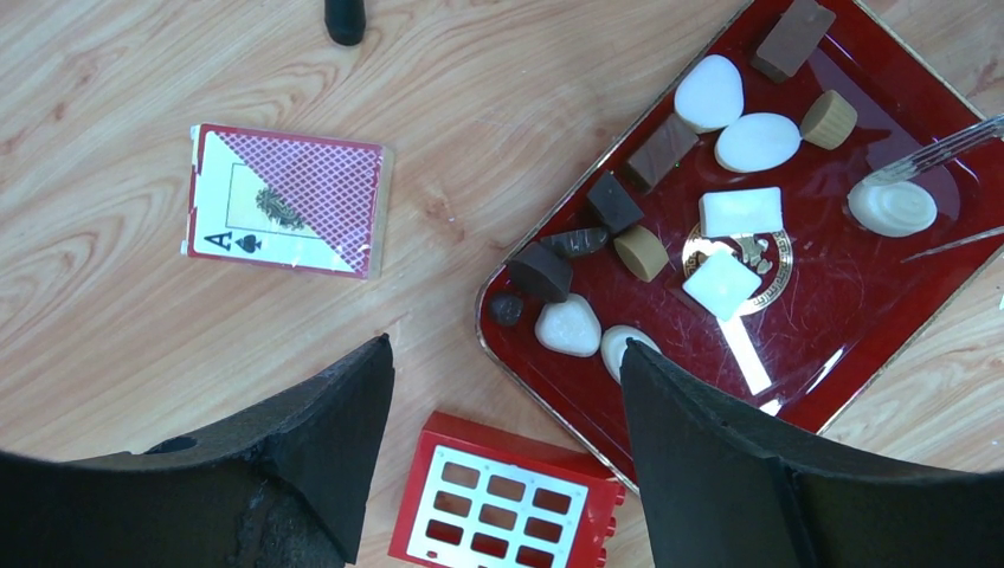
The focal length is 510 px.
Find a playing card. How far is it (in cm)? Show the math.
Location: (287, 198)
Endpoints: (191, 189), (384, 213)
Apparent size = sqrt((384 - 191)^2 + (213 - 189)^2) = 194 px
Physical size: about 9.4 cm
Distance from the camera = focal length * physical size / apparent size = 510 * 9.4 / 194 = 24.7 cm
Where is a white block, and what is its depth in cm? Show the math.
Location: (722, 283)
Endpoints: (703, 305), (741, 263)
Apparent size = sqrt((741 - 703)^2 + (305 - 263)^2) = 57 px
Physical size: about 2.7 cm
Distance from the camera = focal length * physical size / apparent size = 510 * 2.7 / 57 = 24.2 cm
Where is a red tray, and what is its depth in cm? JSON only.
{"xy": [845, 301], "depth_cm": 25.8}
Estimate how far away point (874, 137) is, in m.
0.253
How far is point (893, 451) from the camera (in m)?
0.262
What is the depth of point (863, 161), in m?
0.253
